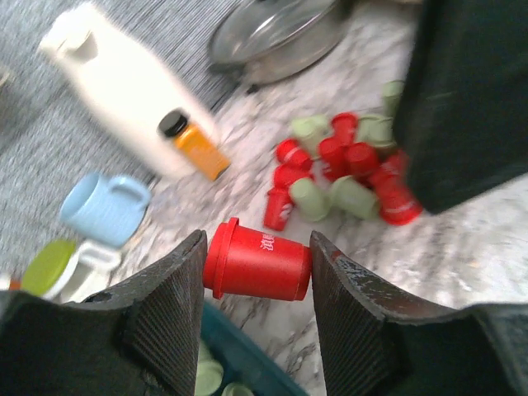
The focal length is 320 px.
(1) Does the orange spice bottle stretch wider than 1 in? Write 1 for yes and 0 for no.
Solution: 1
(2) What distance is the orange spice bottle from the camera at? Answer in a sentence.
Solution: The camera sees the orange spice bottle at a depth of 16.7 in.
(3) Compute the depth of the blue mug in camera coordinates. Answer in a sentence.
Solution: In camera coordinates, the blue mug has a depth of 18.0 in.
